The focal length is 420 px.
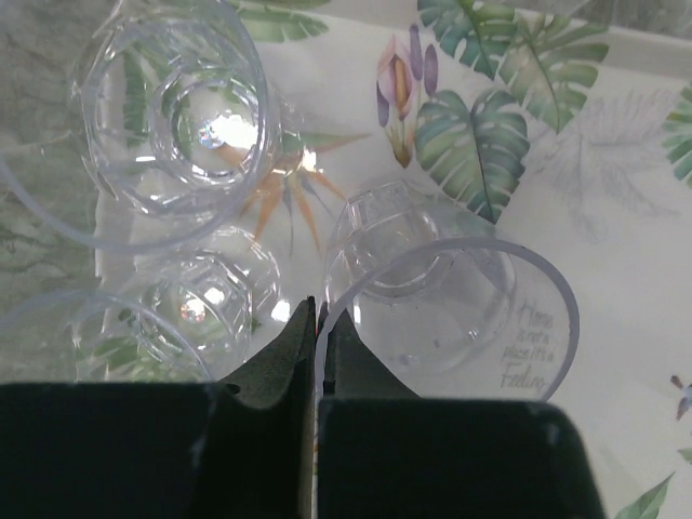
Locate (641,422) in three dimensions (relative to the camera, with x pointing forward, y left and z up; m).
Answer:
(0.251, -0.178, -0.096)

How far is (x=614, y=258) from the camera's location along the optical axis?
0.22 metres

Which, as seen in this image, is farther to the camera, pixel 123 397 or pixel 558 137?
pixel 558 137

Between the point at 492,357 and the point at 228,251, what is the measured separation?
15.5 cm

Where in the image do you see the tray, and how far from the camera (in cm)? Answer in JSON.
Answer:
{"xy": [607, 216], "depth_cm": 21.9}

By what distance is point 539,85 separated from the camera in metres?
0.20

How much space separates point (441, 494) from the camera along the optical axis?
2.8cm

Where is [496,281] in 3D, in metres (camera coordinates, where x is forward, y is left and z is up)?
(0.227, -0.082, -0.010)

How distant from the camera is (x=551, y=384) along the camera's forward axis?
9.43 inches

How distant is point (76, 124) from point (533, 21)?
22.3 cm

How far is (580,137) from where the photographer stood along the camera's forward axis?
0.21m

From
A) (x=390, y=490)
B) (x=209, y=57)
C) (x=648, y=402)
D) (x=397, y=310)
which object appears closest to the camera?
(x=390, y=490)

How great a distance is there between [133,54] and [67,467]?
0.709 feet

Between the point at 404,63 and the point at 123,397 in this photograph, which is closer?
the point at 123,397

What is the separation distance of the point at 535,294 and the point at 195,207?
0.19 m

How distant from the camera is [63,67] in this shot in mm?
201

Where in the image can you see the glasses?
[180, 114]

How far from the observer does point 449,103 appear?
8.00 inches

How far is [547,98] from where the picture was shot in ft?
0.67
